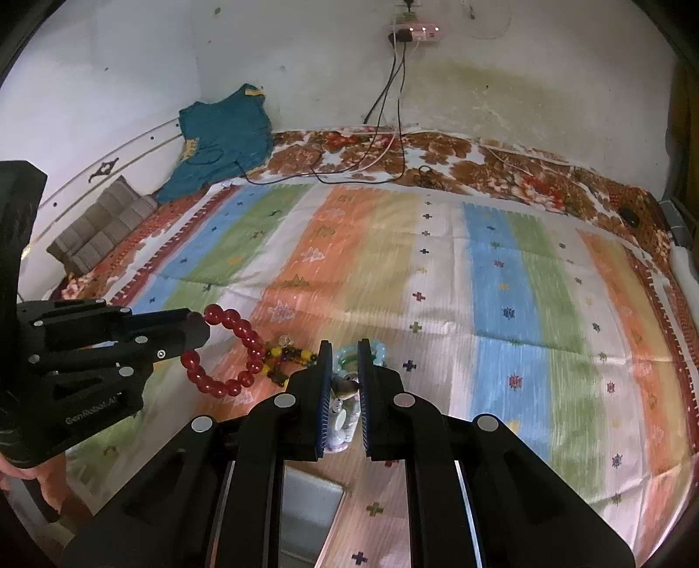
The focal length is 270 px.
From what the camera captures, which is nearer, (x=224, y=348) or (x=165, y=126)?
(x=224, y=348)

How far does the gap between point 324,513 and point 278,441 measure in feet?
0.70

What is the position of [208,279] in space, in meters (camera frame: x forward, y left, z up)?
(0.434, 0.251, 0.010)

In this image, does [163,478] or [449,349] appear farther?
[449,349]

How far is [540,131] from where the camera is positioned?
2.082 feet

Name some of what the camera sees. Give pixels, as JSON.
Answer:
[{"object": "white pearl-bead bracelet", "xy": [343, 411]}]

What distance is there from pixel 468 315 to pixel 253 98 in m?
1.11

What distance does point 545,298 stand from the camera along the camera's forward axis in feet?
1.19

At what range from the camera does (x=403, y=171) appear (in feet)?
2.28

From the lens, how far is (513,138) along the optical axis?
70.1cm

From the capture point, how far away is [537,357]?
0.949ft

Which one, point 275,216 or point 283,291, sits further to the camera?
point 275,216

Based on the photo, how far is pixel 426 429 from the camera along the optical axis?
65 mm

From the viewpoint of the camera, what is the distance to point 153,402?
263 mm

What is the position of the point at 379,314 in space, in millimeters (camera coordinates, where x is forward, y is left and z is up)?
(364, -42, -40)

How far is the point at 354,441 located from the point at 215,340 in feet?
0.76

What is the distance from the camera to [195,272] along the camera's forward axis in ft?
1.48

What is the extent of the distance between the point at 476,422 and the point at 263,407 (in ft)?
0.21
